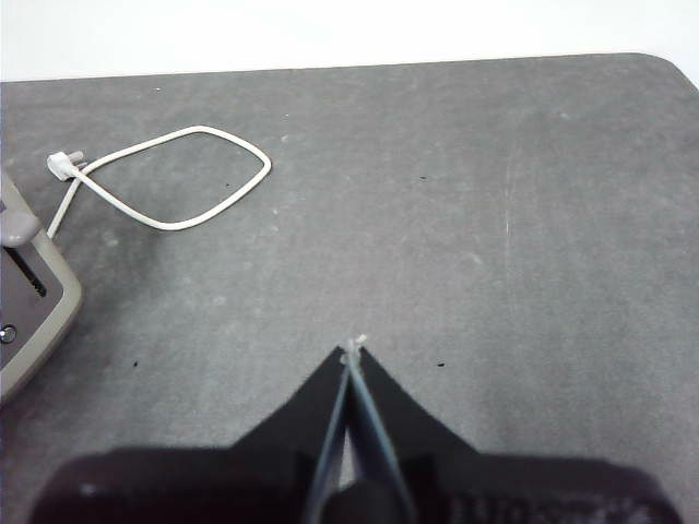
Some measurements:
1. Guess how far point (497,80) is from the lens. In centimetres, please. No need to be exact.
The camera sees point (497,80) at a depth of 69 centimetres.
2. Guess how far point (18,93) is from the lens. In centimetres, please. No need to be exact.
The camera sees point (18,93) at a depth of 73 centimetres.
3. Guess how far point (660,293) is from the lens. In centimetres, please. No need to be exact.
The camera sees point (660,293) at a depth of 42 centimetres.
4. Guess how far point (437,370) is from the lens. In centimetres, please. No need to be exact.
The camera sees point (437,370) at a depth of 38 centimetres.
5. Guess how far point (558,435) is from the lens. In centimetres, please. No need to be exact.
The camera sees point (558,435) at a depth of 34 centimetres.
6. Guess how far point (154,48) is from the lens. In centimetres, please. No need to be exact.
The camera sees point (154,48) at a depth of 73 centimetres.
